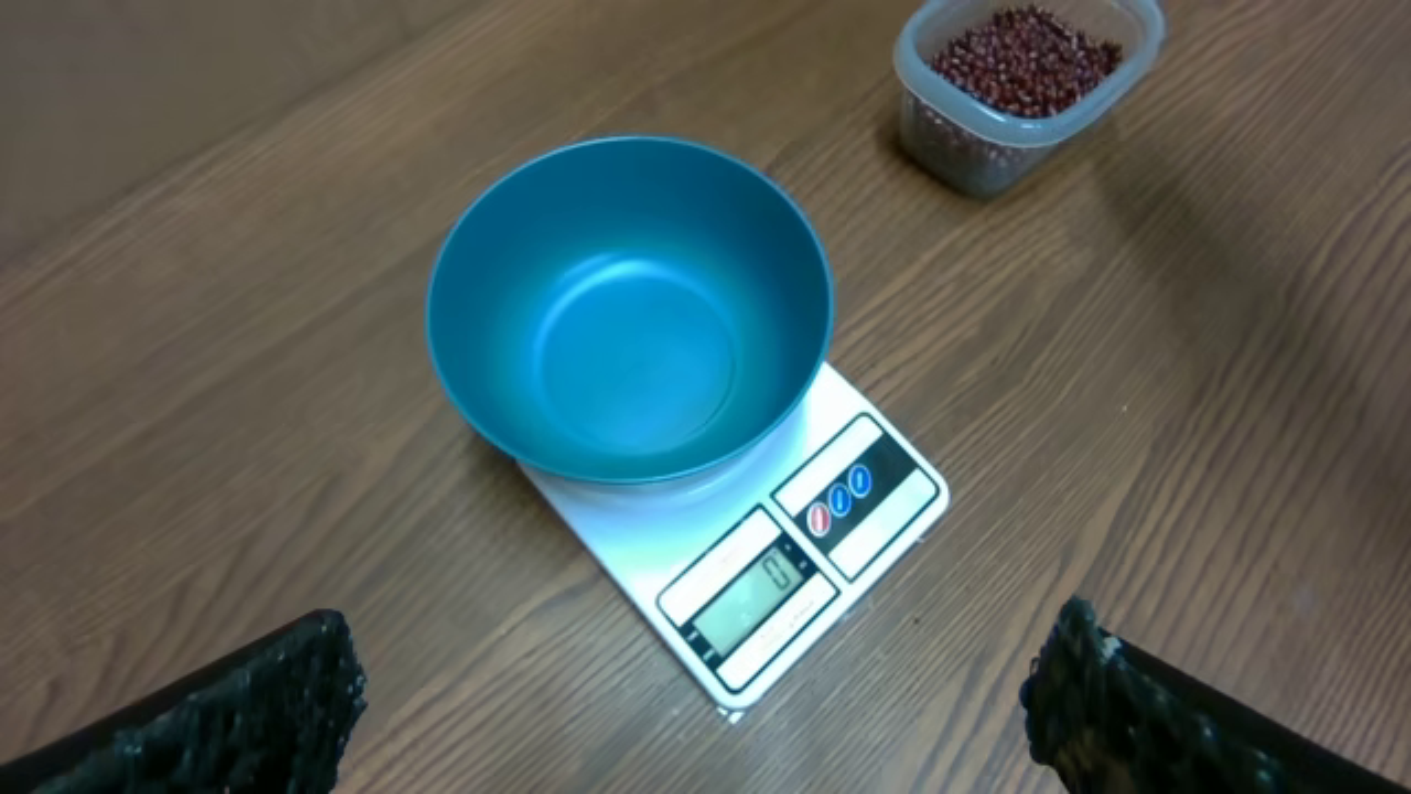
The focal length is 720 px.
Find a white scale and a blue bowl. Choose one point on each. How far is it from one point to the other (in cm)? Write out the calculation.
White scale: at (741, 550), depth ≈ 33.2 cm
Blue bowl: at (629, 301), depth ≈ 36.8 cm
Offset in the image plane ≈ 13.2 cm
Depth offset = 36.8 - 33.2 = 3.6 cm
Distance = sqrt(offset in the image plane^2 + depth offset^2) = sqrt(13.2^2 + 3.6^2) = 13.7 cm
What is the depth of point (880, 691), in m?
0.325
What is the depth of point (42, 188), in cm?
41.4
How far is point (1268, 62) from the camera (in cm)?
51.4
